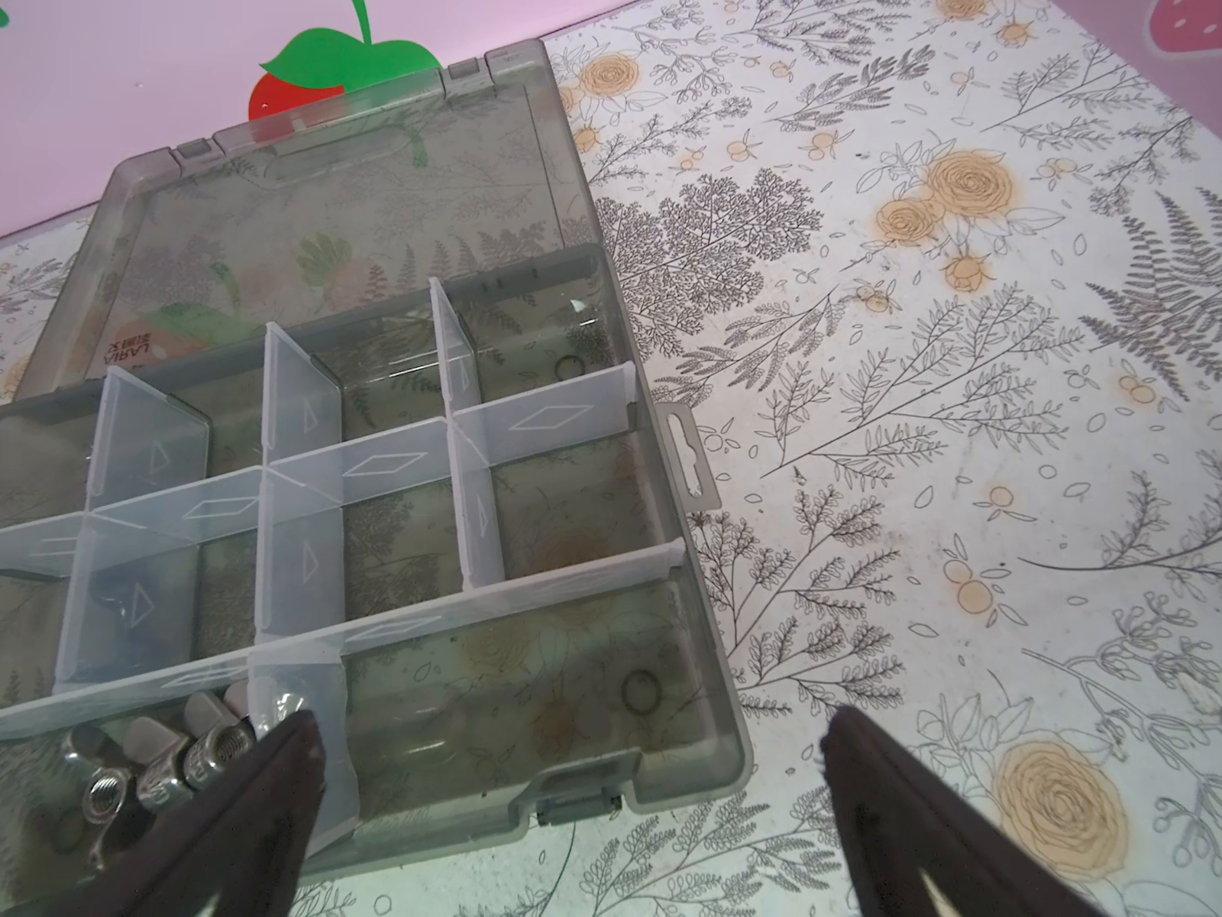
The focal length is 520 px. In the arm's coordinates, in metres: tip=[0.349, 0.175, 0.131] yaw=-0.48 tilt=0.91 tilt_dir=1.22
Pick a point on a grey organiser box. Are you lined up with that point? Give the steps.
Grey organiser box: pixel (366, 510)
Going straight down, the gripper lands at: (618, 720)
Gap right in the picture ≈ -0.117 m
Gap up in the picture ≈ 0.084 m
Picture right, in the arm's axes = (cos(yaw), sin(yaw)) = (cos(-0.48), sin(-0.48)) = (0.887, -0.462)
Picture up, in the arm's axes = (-sin(yaw), cos(yaw)) = (0.462, 0.887)
Move = gap right × picture right + gap up × picture up = -0.117 × (0.887, -0.462) + 0.084 × (0.462, 0.887) = (-0.065, 0.129) m
Goal = tip + move = (0.349, 0.175) + (-0.065, 0.129) = (0.284, 0.304) m
Distance to move = √((-0.065)² + 0.129²) = 0.144 m
Lined up (within 0.02 m)? 0.144 ≥ 0.02, so no
